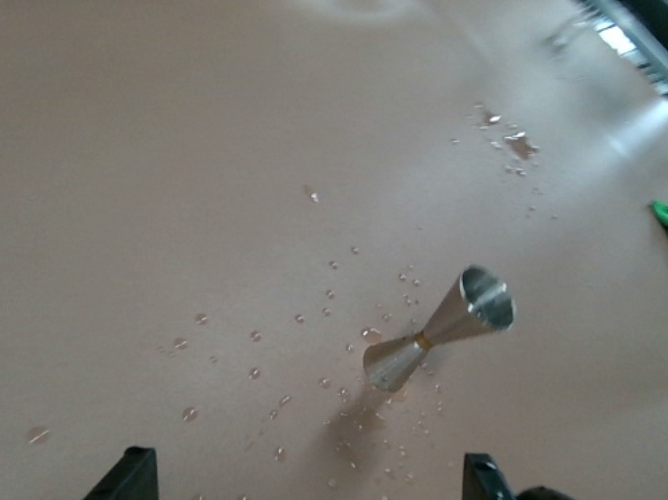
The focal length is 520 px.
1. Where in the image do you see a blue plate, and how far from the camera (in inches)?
I can't find the blue plate in this picture.
2. Give me the depth of the spot at pixel 602,405. Report lengths in inches.
21 inches.
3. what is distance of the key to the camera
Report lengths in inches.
I can't answer that: there isn't a key in the photo.
4. how far away is the spot at pixel 514,373 from the camera in this shot
Report lengths in inches.
19 inches.
